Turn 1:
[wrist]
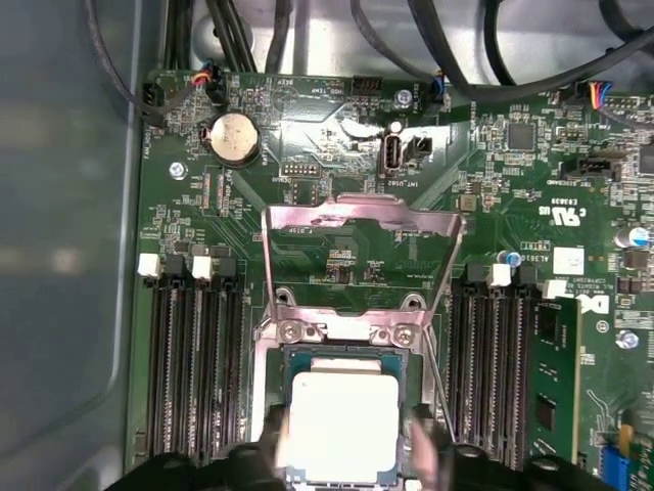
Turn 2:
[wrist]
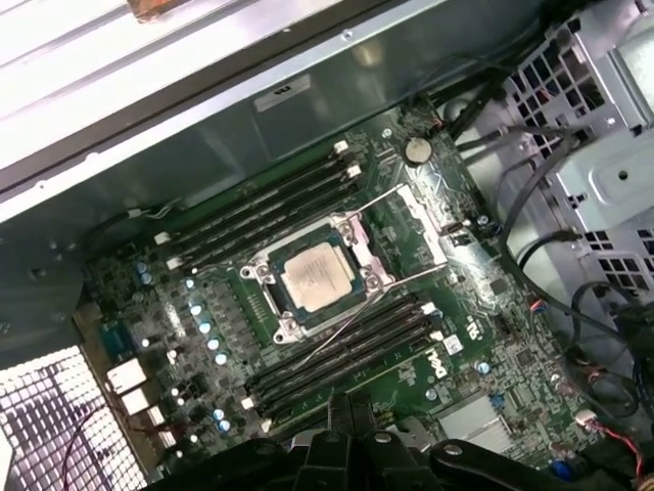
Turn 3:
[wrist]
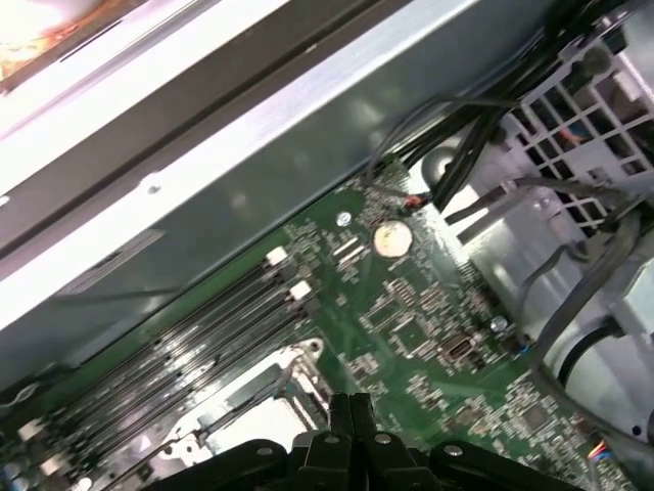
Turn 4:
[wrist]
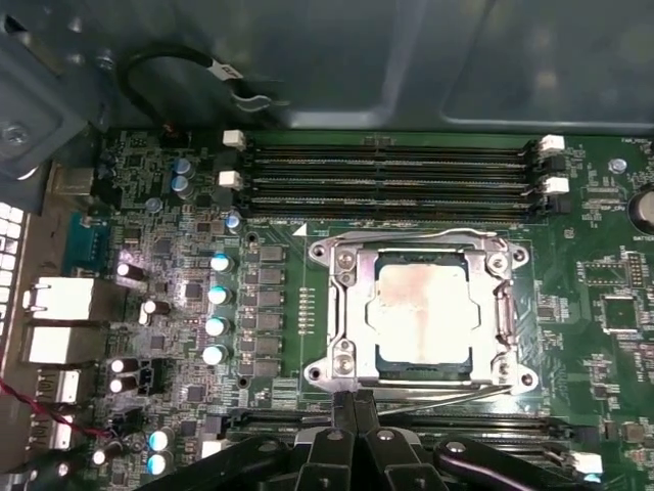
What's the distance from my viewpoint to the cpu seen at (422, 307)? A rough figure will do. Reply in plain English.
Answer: The estimated depth of the cpu seen at (422, 307) from the camera is 179 mm.
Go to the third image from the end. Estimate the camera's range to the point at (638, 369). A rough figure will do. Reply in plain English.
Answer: From the lens, the point at (638, 369) is about 265 mm away.
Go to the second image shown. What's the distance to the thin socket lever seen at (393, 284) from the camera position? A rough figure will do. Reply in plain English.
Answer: Seen from the camera, the thin socket lever seen at (393, 284) lies at a depth of 313 mm.
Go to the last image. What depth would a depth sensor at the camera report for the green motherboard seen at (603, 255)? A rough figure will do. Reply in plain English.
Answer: The camera sees the green motherboard seen at (603, 255) at a depth of 191 mm.
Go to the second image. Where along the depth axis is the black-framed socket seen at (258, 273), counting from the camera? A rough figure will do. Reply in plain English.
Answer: The camera's distance to the black-framed socket seen at (258, 273) comes out to 305 mm.
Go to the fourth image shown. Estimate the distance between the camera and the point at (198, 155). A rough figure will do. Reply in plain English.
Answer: The point at (198, 155) sits 206 mm from the camera.
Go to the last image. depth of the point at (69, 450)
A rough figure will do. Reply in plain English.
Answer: The image puts the point at (69, 450) at a depth of 169 mm.
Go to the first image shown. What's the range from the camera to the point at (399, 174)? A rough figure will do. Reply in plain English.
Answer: In camera coordinates, the point at (399, 174) has a depth of 174 mm.
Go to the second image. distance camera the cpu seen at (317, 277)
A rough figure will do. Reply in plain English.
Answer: The image puts the cpu seen at (317, 277) at a depth of 304 mm.
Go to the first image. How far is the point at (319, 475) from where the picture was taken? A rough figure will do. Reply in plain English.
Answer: Looking through the camera, the point at (319, 475) is about 162 mm away.
